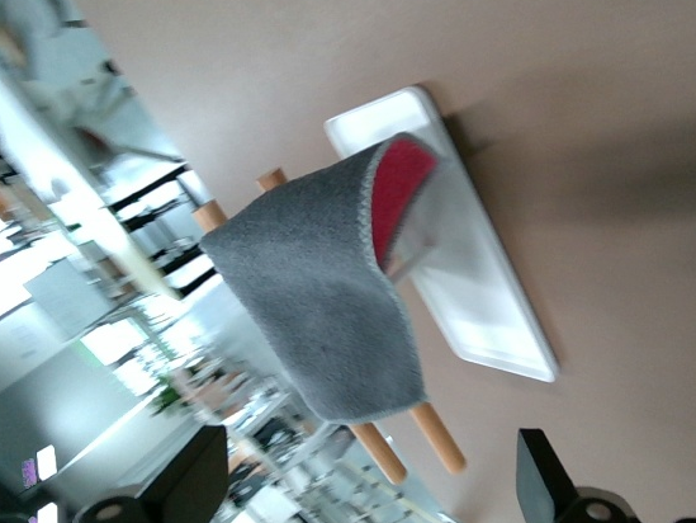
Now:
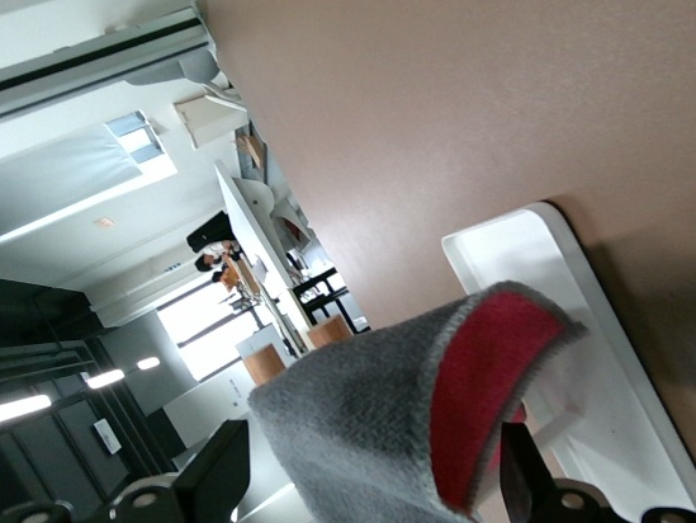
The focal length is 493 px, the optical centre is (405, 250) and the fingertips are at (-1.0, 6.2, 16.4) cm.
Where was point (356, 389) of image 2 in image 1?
[315, 204]
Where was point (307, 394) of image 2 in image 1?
[271, 218]
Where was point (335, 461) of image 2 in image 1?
[293, 263]
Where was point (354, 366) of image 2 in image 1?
[310, 191]
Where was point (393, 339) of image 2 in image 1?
[336, 170]
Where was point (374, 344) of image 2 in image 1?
[322, 176]
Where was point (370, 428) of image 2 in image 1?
[328, 227]
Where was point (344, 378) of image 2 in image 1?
[303, 200]
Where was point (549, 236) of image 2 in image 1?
[418, 111]
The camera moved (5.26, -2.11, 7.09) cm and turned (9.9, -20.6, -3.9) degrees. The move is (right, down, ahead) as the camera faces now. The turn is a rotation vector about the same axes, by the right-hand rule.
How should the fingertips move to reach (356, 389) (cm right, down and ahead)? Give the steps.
In image 1: (315, 204)
Lens distortion: small
With the camera's turn undone = (315, 204) rotated by (-9.9, 20.6, 3.9) degrees = (495, 290)
Shift in x = 495 - 356 = 139 px
Pixels from centre = 495 - 405 = 90 px
Depth = (focal length * move right - pixels from centre * move ahead) / shift = (493 * 5.26 - 90 * 7.09) / 139 = (2593.18 - 638.1) / 139 = 1955.08 / 139 = 14.1 cm
Right of the camera = (x - centre x) * depth / focal length = (356 - 405) * 14.1 / 493 = -1.4 cm
Down from the camera = (y - centre y) * depth / focal length = (389 - 250) * 14.1 / 493 = 4.0 cm
Offset = (right, down, depth) - fingertips = (-1.4, 4.0, 14.1) - (-1.0, 6.2, 16.4) = (-0.4, -2.2, -2.3) cm
Between the fingers? no
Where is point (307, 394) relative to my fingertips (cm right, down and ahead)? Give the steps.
In image 1: (271, 218)
Lens distortion: small
With the camera's turn undone = (271, 218) rotated by (-9.9, 20.6, 3.9) degrees = (451, 301)
Shift in x = 451 - 307 = 144 px
Pixels from centre = 451 - 405 = 46 px
Depth = (focal length * move right - pixels from centre * move ahead) / shift = (493 * 5.26 - 46 * 7.09) / 144 = (2593.18 - 326.14) / 144 = 2267.04 / 144 = 15.7 cm
Right of the camera = (x - centre x) * depth / focal length = (307 - 405) * 15.7 / 493 = -3.1 cm
Down from the camera = (y - centre y) * depth / focal length = (394 - 250) * 15.7 / 493 = 4.6 cm
Offset = (right, down, depth) - fingertips = (-3.1, 4.6, 15.7) - (-1.0, 6.2, 16.4) = (-2.1, -1.6, -0.7) cm
Between the fingers? maybe
